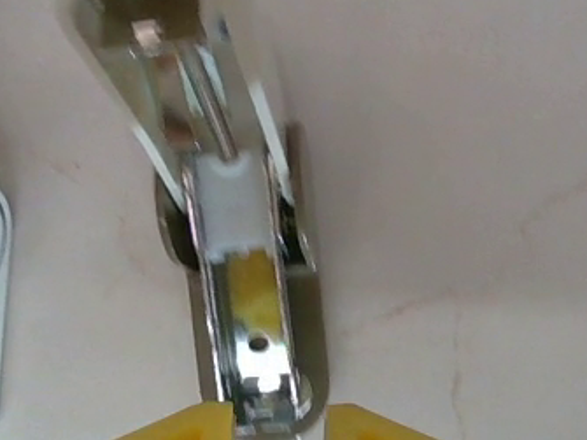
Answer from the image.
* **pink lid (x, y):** no pink lid in this image
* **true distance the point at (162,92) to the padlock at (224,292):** not in this picture
